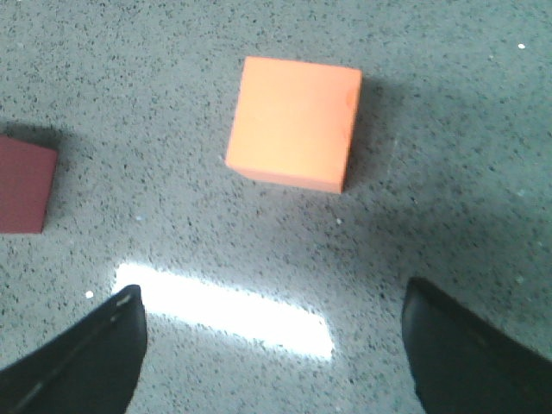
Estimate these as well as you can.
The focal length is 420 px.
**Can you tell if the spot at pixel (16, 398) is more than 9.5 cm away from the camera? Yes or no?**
No.

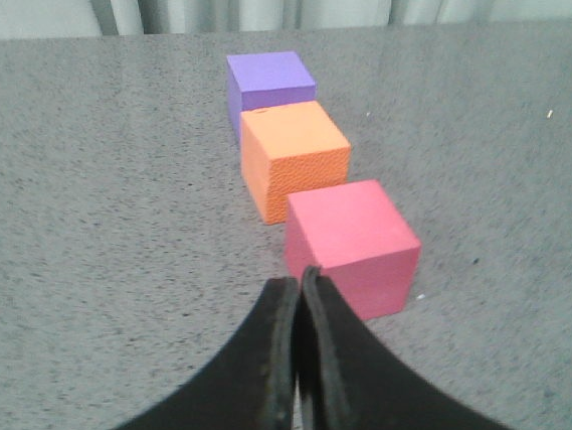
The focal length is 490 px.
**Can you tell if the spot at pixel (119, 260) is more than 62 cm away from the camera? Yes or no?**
No.

